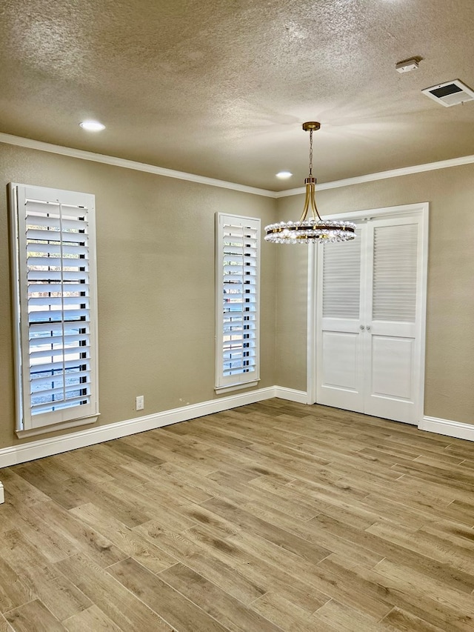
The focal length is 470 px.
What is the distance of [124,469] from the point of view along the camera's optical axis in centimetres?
367

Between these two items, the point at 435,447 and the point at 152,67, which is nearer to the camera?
the point at 152,67

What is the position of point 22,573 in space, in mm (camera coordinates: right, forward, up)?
(-1072, 2348, -1285)

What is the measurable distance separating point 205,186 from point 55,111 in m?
2.15

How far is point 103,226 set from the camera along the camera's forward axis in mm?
4242

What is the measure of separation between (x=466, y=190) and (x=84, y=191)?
347 centimetres

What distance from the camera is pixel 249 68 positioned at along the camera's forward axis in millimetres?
2488

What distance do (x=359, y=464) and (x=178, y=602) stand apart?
2.09m

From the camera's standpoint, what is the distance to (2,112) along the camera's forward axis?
3.12 m

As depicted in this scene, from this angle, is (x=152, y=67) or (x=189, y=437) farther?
(x=189, y=437)

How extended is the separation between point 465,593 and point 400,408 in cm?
282

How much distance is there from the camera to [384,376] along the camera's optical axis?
16.5 feet

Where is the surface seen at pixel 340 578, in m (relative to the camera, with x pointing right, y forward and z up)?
(0.51, 2.31, -1.29)

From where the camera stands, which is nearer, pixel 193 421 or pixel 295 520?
pixel 295 520

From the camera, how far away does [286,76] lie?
8.50 feet

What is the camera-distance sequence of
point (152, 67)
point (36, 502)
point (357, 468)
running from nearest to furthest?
point (152, 67) < point (36, 502) < point (357, 468)

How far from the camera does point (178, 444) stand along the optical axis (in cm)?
427

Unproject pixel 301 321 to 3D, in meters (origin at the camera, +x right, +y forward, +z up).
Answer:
(0.79, 5.72, -0.07)

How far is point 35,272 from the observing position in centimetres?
373

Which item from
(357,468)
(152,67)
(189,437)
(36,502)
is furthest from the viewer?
(189,437)

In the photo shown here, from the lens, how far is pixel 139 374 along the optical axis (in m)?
4.57

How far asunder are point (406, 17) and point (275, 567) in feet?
8.69

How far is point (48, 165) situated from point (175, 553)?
3.13 meters
